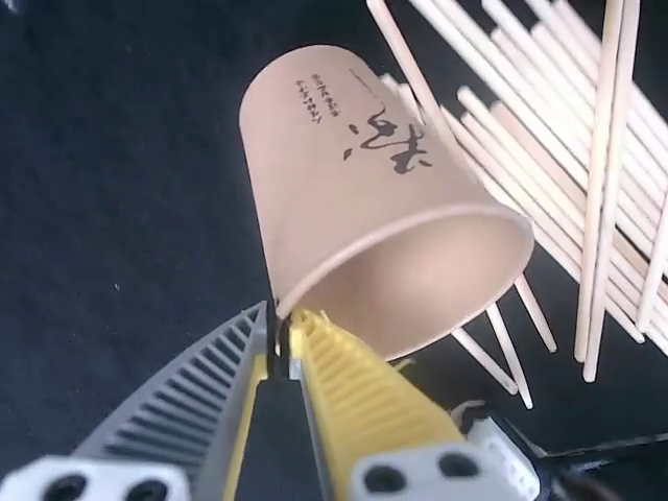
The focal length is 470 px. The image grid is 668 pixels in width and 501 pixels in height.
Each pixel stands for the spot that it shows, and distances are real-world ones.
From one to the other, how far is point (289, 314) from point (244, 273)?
3.97 inches

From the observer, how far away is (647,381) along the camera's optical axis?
25.8 centimetres

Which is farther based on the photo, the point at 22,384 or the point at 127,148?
the point at 22,384

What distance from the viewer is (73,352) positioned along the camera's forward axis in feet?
0.787

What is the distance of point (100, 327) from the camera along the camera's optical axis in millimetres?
234

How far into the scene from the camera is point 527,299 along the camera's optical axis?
0.236 m

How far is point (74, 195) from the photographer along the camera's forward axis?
0.674ft

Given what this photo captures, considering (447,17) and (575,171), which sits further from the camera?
(575,171)

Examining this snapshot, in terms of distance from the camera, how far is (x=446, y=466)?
3.04 inches

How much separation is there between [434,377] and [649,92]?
0.544 feet

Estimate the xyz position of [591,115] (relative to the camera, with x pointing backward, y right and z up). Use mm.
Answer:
(-198, 112, 54)

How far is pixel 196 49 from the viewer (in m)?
0.183

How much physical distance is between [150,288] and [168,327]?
0.022 metres

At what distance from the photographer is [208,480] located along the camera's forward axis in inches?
3.07

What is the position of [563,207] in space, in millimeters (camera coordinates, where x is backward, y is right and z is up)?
(-215, 109, 17)

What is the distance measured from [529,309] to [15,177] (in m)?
0.245

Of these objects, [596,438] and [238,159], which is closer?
[238,159]
